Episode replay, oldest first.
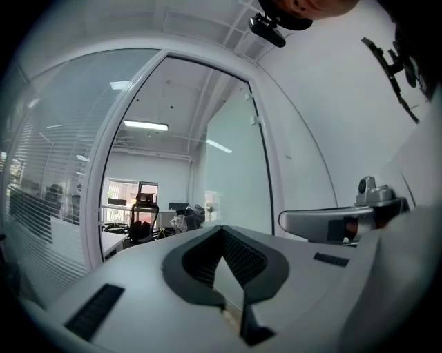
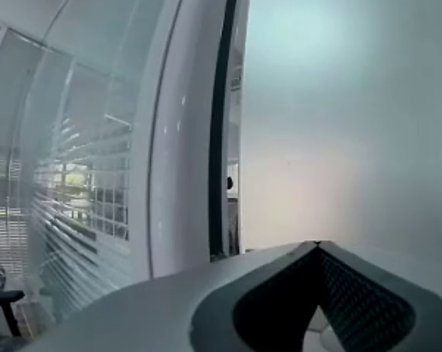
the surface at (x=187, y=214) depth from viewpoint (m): 0.20
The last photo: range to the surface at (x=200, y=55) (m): 0.20
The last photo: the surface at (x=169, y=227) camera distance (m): 0.20
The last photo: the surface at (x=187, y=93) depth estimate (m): 0.20
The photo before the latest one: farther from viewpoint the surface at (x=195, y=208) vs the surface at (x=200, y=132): surface at (x=200, y=132)
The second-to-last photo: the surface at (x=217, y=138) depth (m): 1.33
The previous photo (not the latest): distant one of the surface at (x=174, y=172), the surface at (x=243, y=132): surface at (x=174, y=172)
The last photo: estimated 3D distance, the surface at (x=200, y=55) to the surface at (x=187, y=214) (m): 0.15
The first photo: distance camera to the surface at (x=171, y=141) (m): 4.13
